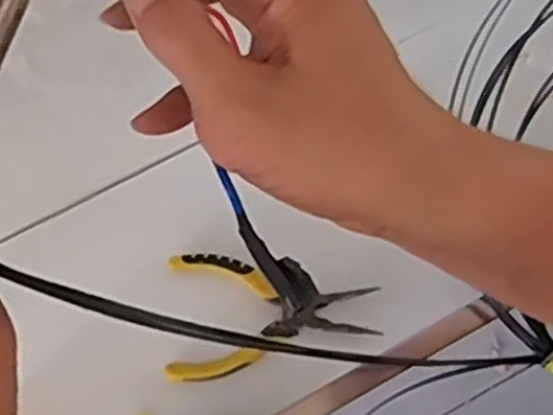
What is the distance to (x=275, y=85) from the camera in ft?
0.823

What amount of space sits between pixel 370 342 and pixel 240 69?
0.360 metres

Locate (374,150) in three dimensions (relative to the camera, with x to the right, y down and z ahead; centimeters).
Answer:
(3.2, -1.8, 25.3)

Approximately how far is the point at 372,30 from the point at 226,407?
37.5 cm

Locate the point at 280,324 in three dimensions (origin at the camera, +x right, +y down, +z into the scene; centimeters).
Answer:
(0.3, 8.5, 57.9)

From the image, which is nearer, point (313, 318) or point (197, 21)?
point (197, 21)

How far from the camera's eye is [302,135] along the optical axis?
0.822 feet

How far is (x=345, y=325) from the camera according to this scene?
1.888 ft

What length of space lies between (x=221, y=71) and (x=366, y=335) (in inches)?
14.18

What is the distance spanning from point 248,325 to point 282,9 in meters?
0.360

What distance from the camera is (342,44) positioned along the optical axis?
253 millimetres

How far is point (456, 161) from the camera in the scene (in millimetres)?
258

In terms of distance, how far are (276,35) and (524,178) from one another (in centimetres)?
9.6

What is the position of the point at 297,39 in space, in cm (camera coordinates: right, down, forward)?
(0.7, -5.4, 25.3)

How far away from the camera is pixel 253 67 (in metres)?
0.257

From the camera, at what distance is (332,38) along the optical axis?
253mm

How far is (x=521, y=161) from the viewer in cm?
26.6

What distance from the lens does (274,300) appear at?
1.913 feet

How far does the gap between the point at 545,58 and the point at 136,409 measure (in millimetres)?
405
